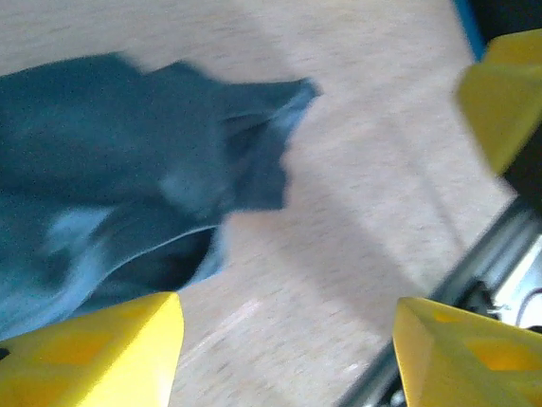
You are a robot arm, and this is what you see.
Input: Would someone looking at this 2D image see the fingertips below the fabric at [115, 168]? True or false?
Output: True
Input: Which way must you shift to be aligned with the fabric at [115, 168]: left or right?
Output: Left
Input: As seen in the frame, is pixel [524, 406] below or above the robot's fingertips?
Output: Below
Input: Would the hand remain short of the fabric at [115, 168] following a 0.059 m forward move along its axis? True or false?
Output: True
